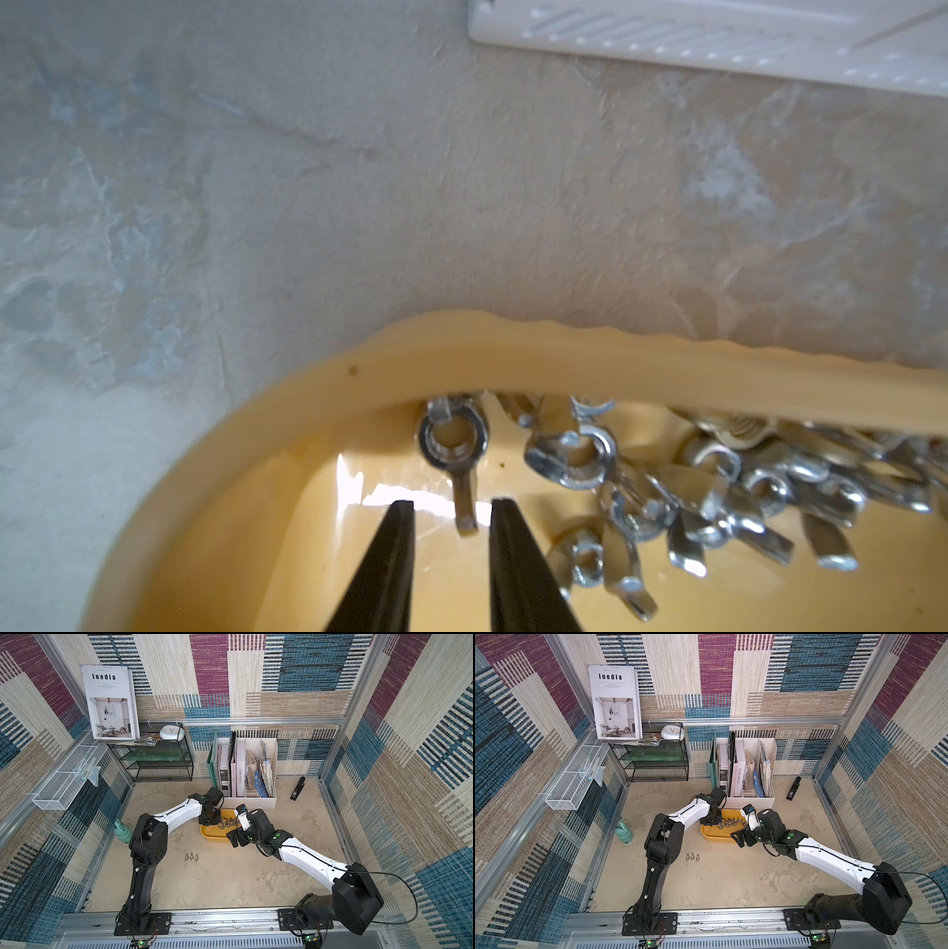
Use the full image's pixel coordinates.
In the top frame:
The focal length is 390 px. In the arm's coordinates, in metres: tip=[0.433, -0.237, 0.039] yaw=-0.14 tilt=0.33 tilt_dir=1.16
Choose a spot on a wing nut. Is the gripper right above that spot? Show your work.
Wing nut: pixel (453, 443)
Where the gripper would land: (453, 488)
Error right in the image ~ 0.000 m
Error up in the image ~ 0.011 m
Image right, in the arm's axes = (cos(yaw), sin(yaw)) = (cos(-0.14), sin(-0.14)) = (0.990, -0.140)
Image up, in the arm's axes = (-sin(yaw), cos(yaw)) = (0.140, 0.990)
Move = error right * image right + error up * image up = 0.000 * (0.990, -0.140) + 0.011 * (0.140, 0.990) = (0.002, 0.011) m
Goal = tip + move = (0.433, -0.237) + (0.002, 0.011) = (0.435, -0.226) m
Length of the move = sqrt(0.002**2 + 0.011**2) = 0.011 m
Lined up (within 0.02 m)? 0.011 < 0.02, so yes
